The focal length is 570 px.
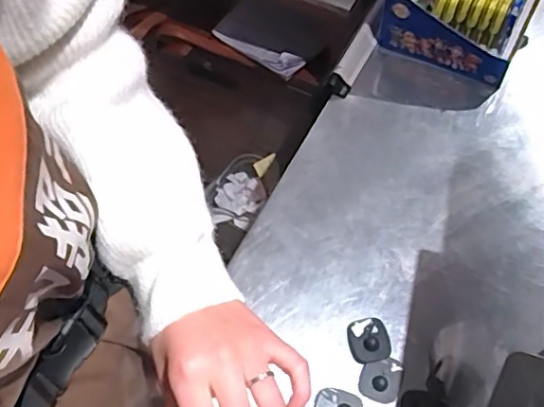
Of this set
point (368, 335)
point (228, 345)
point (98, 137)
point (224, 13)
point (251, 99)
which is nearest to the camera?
point (228, 345)

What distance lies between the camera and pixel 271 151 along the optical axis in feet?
4.216

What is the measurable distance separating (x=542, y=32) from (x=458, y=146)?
254 millimetres

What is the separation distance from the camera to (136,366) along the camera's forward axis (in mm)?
433

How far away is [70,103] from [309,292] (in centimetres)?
34.3

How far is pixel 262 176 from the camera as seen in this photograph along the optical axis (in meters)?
1.317

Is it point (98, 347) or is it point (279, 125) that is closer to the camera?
point (98, 347)

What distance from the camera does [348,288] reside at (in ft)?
2.054

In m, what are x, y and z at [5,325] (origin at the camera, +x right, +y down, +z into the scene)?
(-0.113, 0.052, 0.241)

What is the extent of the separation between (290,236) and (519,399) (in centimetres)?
31.9

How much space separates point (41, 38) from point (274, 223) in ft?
1.234

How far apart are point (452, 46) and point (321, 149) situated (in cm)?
21.0

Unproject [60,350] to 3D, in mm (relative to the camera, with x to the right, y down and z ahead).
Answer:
(-137, 95, 366)

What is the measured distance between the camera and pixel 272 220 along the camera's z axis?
0.674m

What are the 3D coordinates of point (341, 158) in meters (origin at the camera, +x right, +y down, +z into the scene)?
(0.087, -0.056, 0.711)

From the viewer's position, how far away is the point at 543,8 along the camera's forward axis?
2.729ft

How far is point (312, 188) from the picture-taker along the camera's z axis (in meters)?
0.695

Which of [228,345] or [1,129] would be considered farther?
[228,345]

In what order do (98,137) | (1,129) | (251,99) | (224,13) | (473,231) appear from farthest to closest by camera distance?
(251,99)
(224,13)
(473,231)
(98,137)
(1,129)

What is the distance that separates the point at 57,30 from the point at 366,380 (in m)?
0.425

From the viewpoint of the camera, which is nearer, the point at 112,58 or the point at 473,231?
the point at 112,58

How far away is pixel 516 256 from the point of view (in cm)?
63.6

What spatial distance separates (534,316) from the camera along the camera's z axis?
23.91 inches
